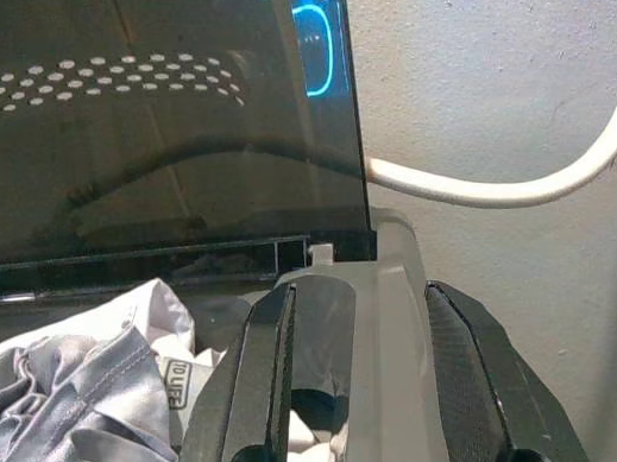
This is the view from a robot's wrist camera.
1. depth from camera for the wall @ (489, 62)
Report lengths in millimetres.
around 473 millimetres
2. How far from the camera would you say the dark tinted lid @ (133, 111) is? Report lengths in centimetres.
around 34.6 centimetres
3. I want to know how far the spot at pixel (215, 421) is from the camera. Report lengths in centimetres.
around 7.2 centimetres
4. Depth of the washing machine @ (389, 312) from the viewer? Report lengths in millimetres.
around 233 millimetres
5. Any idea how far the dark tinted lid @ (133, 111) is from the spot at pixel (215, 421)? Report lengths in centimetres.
around 31.8 centimetres
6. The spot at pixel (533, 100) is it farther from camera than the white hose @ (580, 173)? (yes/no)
yes
